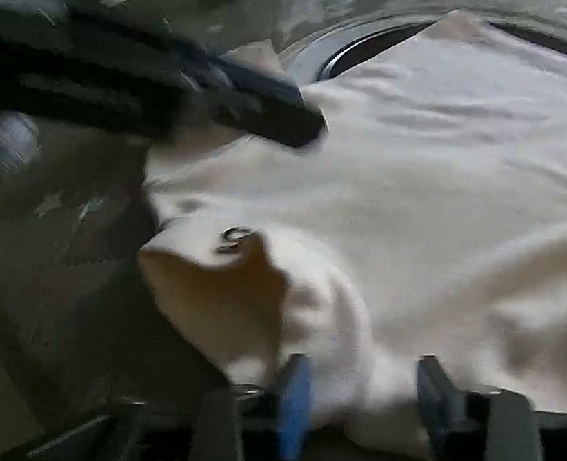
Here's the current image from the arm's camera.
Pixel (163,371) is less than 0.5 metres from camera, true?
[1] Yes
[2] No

[1]

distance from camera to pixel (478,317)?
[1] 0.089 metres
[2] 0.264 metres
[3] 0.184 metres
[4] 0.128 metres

[3]

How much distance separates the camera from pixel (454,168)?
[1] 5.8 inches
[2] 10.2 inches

[2]

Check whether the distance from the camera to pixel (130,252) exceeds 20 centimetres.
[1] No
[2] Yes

[2]

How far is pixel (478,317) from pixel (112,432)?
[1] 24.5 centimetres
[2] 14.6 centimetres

[2]

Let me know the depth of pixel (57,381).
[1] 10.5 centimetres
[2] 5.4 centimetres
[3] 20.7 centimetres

[3]

